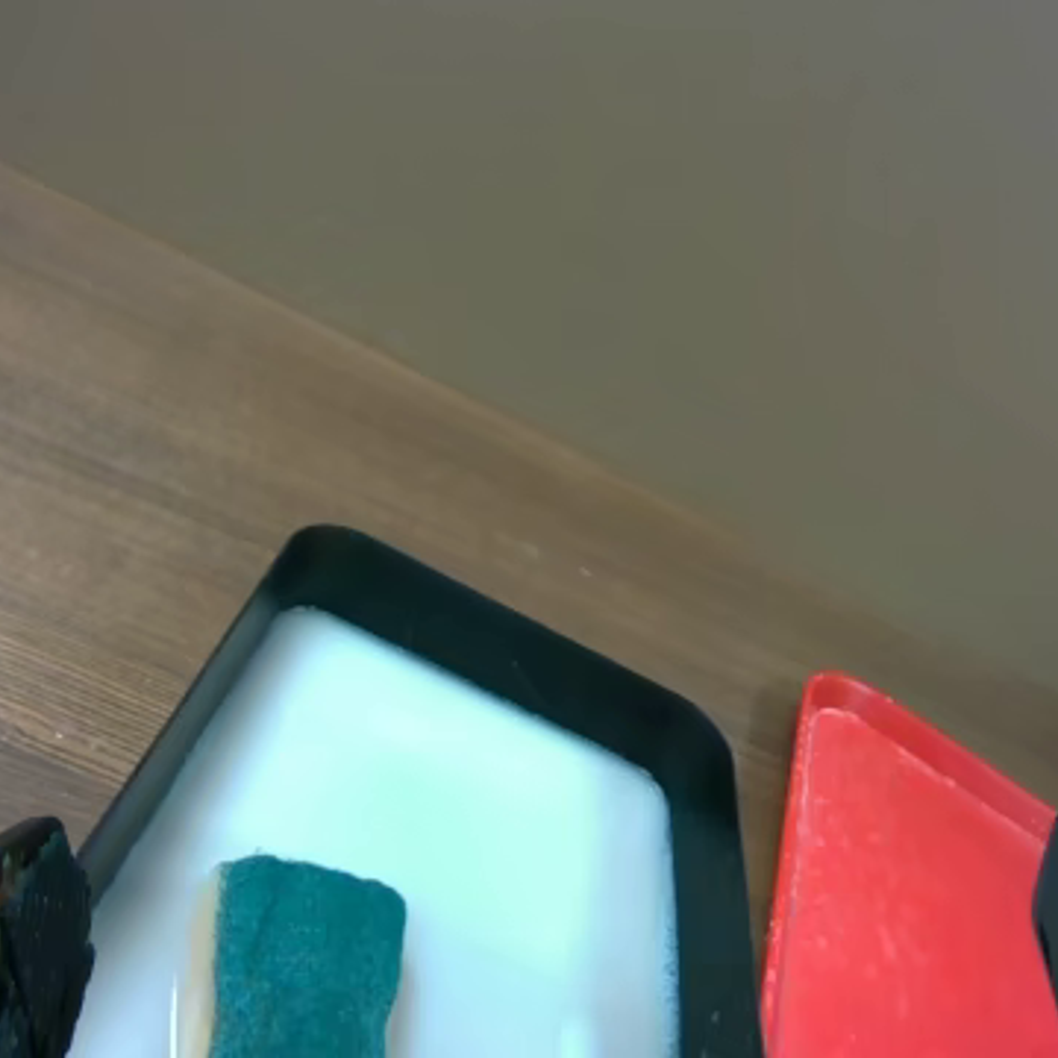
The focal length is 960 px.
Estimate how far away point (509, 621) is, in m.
0.362
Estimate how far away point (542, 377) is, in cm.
61.0
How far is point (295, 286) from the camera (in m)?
0.579
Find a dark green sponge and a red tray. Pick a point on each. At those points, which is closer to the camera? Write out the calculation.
Dark green sponge: pixel (310, 924), depth ≈ 23.6 cm
Red tray: pixel (903, 968), depth ≈ 38.3 cm
Compare the depths: 23.6 < 38.3
Closer: dark green sponge
